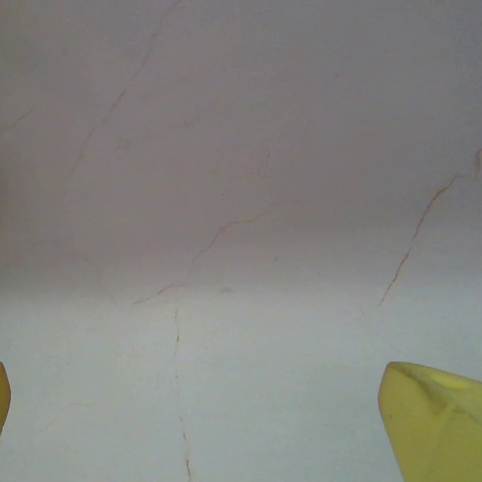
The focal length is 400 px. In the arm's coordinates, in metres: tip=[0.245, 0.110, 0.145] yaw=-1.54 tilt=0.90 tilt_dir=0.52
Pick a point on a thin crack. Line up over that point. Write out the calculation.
Thin crack: pixel (102, 123)
Spot straight below the gripper: (324, 371)
Gap right in the image ≈ -0.169 m
Gap up in the image ≈ 0.202 m
Image right, in the arm's axes = (cos(yaw), sin(yaw)) = (cos(-1.54), sin(-1.54)) = (0.031, -1.000)
Image up, in the arm's axes = (-sin(yaw), cos(yaw)) = (1.000, 0.031)
Move = gap right × image right + gap up × image up = -0.169 × (0.031, -1.000) + 0.202 × (1.000, 0.031) = (0.197, 0.175) m
Goal = tip + move = (0.245, 0.110) + (0.197, 0.175) = (0.442, 0.285) m
Length of the move = √(0.197² + 0.175²) = 0.264 m
Already lined up (within 0.02 m)? 0.264 ≥ 0.02, so no
